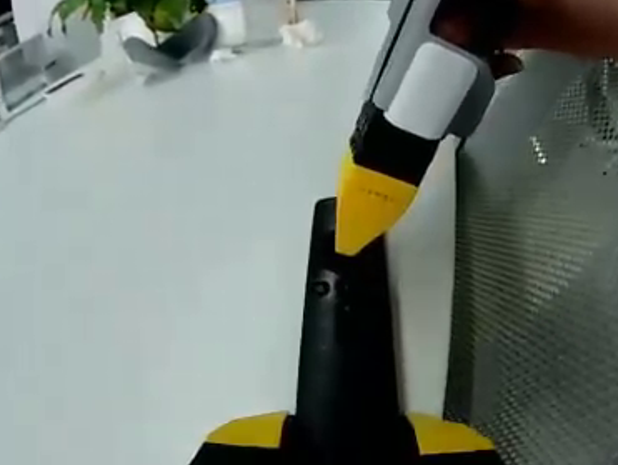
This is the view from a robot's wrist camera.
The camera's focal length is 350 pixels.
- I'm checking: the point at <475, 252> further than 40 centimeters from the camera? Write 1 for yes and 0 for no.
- 0
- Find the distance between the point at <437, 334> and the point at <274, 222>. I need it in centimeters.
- 11.5 centimeters.
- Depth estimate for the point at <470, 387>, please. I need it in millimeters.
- 146 millimeters.
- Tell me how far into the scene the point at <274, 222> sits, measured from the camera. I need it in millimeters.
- 211 millimeters.
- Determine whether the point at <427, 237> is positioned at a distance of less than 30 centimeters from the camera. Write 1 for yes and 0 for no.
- 1
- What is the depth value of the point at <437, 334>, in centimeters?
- 14.3 centimeters.
